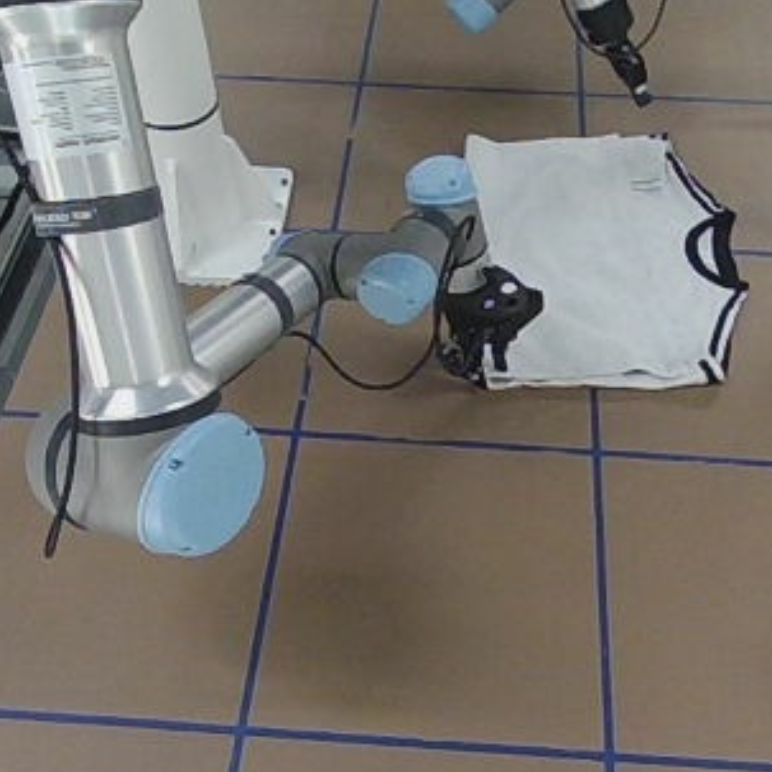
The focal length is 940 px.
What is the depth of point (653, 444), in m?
1.251
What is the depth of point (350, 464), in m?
1.224
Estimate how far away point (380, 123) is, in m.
1.645
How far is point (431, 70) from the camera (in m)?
1.741
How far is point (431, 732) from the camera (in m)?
1.020
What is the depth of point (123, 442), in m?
0.703
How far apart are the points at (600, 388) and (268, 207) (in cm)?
58.9
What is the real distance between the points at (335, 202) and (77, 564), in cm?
72.3
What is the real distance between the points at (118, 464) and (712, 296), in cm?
98.6
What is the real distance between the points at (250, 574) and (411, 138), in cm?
86.9
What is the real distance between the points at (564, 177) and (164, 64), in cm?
65.6
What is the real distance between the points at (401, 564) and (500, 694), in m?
0.200
